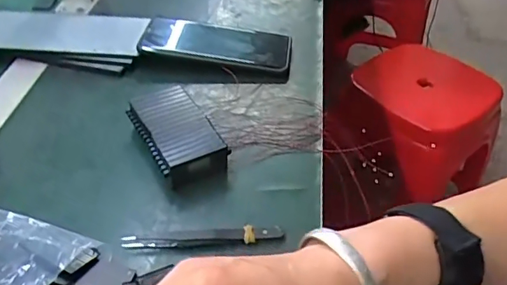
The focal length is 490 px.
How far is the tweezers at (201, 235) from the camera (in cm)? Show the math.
Edges: (121, 241), (284, 232)
Real size across the view ≈ 12.1 cm
Size in the image = sqrt((284 - 121)^2 + (241 - 232)^2) = 163 px
Distance from the camera = focal length * real size / size in the image = 490 * 12.1 / 163 = 36.4 cm
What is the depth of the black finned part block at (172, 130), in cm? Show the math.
Edges: (155, 91), (205, 177)
Real size across the view ≈ 8.8 cm
Size in the image = sqrt((205 - 155)^2 + (177 - 91)^2) = 99 px
Distance from the camera = focal length * real size / size in the image = 490 * 8.8 / 99 = 43.6 cm
